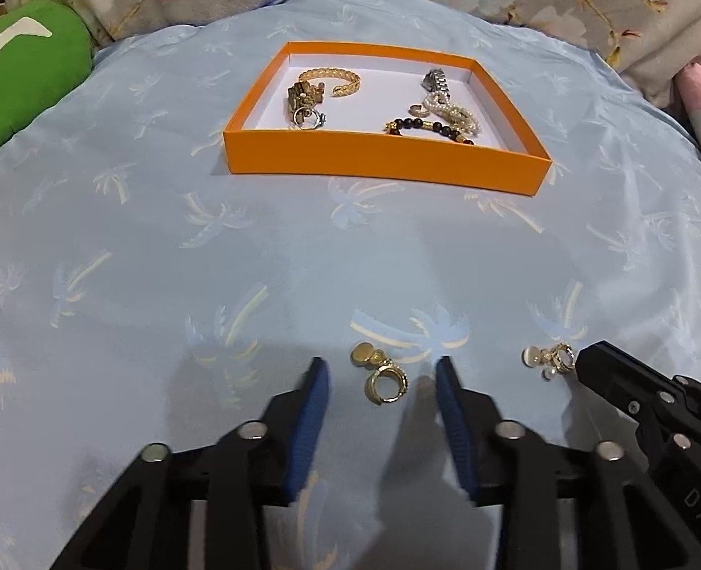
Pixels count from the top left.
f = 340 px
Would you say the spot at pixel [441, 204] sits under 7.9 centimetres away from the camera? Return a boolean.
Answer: false
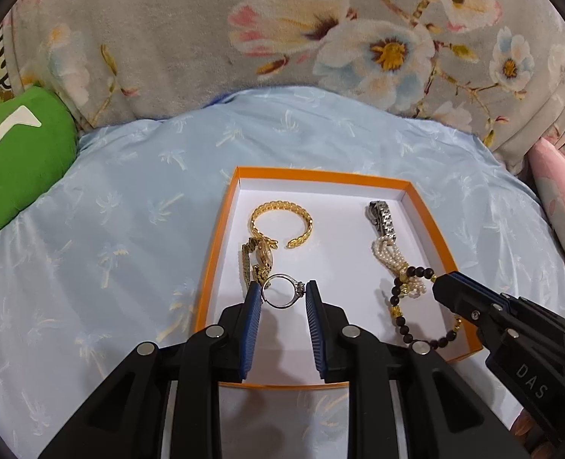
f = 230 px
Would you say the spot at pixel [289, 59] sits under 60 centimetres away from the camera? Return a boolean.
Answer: true
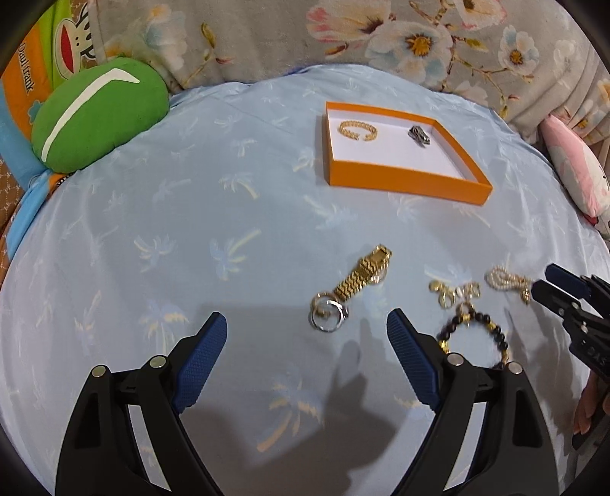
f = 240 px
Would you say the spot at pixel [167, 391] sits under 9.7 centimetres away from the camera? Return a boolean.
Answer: true
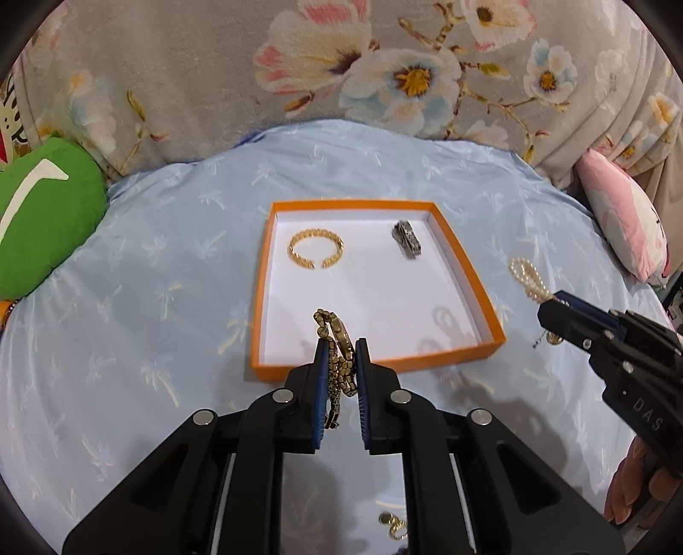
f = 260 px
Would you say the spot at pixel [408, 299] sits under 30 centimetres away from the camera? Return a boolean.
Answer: true
